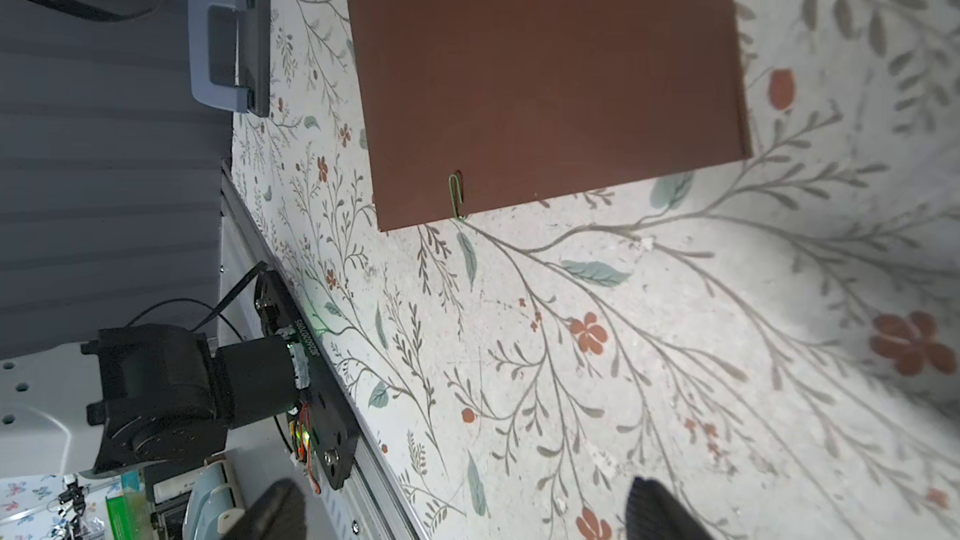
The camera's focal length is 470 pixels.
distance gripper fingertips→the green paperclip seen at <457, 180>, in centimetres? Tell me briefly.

Straight-line range from the fingertips to the green paperclip seen at <457, 180>: 14.9 cm.

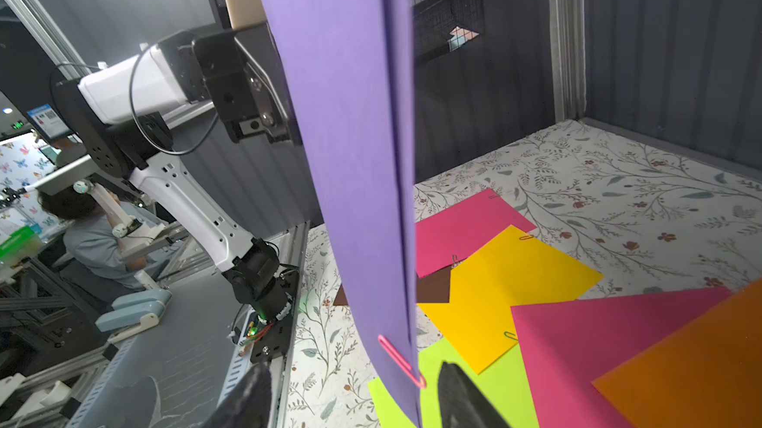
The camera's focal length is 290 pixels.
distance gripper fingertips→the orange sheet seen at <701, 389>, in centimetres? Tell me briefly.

Straight-line range from the fingertips to the orange sheet seen at <701, 389>: 36.0 cm.

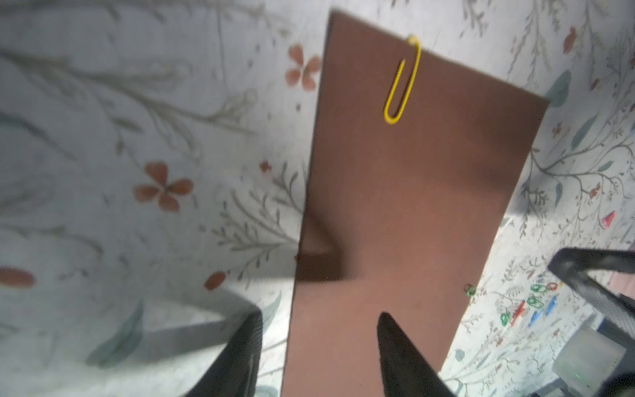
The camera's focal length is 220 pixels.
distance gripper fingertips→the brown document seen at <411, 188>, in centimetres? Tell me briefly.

Straight-line range from the fingertips to the brown document seen at <411, 188>: 7.3 cm.

